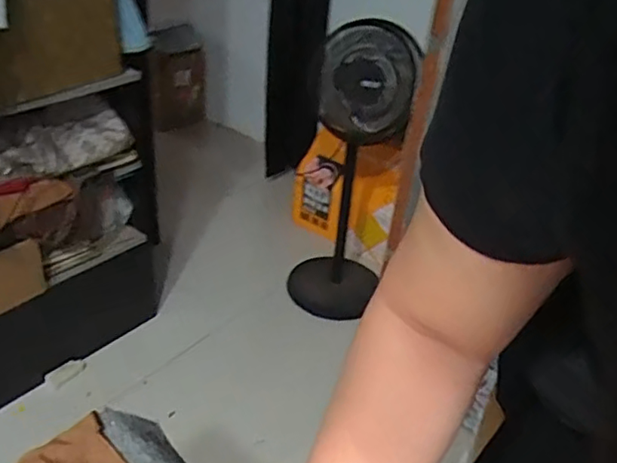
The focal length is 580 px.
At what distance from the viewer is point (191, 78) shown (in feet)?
8.780

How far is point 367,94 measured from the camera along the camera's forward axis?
1.553m

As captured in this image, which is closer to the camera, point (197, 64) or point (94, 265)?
point (94, 265)

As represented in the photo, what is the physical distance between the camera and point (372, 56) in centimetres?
156.2

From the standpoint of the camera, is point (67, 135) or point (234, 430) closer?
point (67, 135)

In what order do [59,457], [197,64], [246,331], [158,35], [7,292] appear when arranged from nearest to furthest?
1. [59,457]
2. [7,292]
3. [246,331]
4. [158,35]
5. [197,64]

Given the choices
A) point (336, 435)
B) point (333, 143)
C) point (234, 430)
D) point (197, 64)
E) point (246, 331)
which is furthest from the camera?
point (197, 64)

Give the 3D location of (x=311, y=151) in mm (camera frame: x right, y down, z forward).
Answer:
(13, -294, 2123)

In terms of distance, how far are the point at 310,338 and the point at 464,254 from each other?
150.9cm

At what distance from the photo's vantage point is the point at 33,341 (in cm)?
153.4

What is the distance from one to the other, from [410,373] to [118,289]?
145.6cm

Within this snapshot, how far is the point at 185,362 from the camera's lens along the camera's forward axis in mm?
1701

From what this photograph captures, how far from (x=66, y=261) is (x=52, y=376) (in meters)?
0.339

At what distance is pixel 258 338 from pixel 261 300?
25.1cm

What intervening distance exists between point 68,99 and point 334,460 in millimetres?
1123

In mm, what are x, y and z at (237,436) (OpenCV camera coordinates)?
(-183, 526, 1473)

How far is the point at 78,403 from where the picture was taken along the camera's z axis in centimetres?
153.0

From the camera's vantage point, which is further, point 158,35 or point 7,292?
point 158,35

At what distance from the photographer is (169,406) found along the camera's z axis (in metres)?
1.533

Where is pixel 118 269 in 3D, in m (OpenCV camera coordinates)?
(-0.543, 0.109, 1.639)

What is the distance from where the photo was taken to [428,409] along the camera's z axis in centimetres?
39.7

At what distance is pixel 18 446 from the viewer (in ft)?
4.675

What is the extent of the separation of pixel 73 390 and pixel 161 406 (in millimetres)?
241
